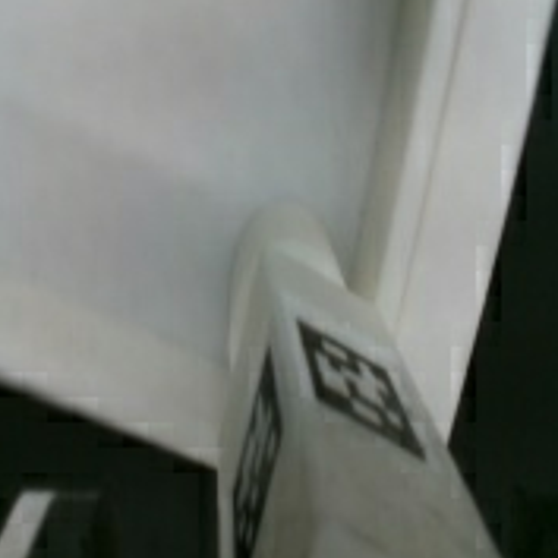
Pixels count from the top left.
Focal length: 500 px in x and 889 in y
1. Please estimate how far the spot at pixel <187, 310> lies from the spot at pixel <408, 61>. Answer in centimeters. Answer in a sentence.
It comes to 7.8 centimetres.
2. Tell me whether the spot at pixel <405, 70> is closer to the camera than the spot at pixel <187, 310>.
yes
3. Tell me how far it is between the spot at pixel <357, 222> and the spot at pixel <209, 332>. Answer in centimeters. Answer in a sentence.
It comes to 5.1 centimetres.
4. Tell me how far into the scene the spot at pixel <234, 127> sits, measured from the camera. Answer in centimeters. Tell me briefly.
Looks like 14.8 centimetres.
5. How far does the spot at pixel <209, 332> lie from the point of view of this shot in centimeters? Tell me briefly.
Approximately 16.0 centimetres.
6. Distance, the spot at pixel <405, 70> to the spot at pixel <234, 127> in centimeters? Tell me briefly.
About 5.0 centimetres, straight-line.
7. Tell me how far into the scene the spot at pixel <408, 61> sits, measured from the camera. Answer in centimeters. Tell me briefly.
13.3 centimetres or so.
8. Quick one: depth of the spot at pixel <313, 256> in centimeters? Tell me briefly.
Around 13.4 centimetres.
